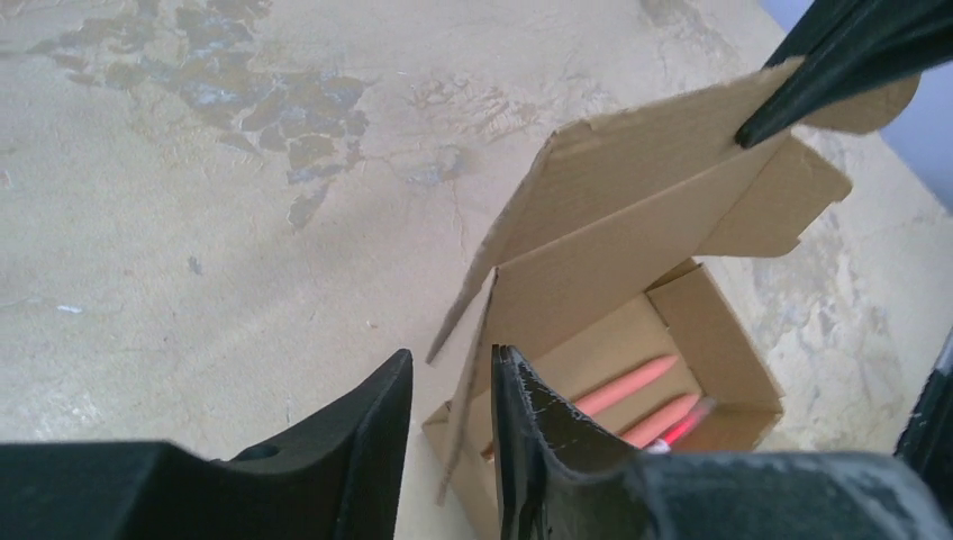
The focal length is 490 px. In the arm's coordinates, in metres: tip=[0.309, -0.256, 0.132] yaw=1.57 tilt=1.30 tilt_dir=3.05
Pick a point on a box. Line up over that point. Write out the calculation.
Box: at (643, 194)
Going straight down, the gripper lands at: (397, 415)
Gap right in the image ≈ 0.046 m
Gap up in the image ≈ 0.042 m
Image right, in the arm's axes = (cos(yaw), sin(yaw)) = (cos(1.57), sin(1.57)) = (0.001, 1.000)
Image up, in the arm's axes = (-sin(yaw), cos(yaw)) = (-1.000, 0.001)
Move = gap right * image right + gap up * image up = 0.046 * (0.001, 1.000) + 0.042 * (-1.000, 0.001) = (-0.042, 0.046) m
Target = tip + move = (0.309, -0.256) + (-0.042, 0.046) = (0.267, -0.210) m
Length of the move = sqrt((-0.042)^2 + 0.046^2) = 0.062 m
Lined up before the move (within 0.02 m)? 0.062 >= 0.02, so no
